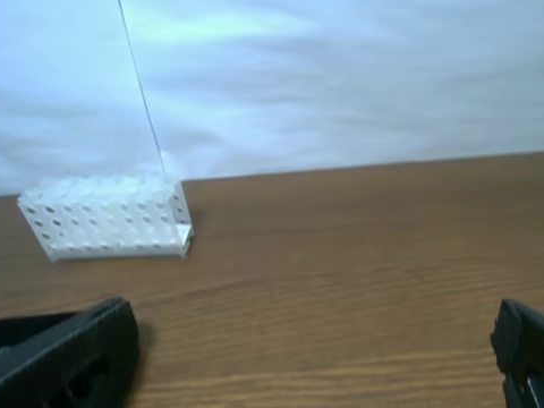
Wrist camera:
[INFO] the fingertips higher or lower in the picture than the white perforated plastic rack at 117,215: lower
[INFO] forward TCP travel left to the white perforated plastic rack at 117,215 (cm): 28
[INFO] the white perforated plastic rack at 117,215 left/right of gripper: left
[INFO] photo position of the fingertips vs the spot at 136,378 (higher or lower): higher
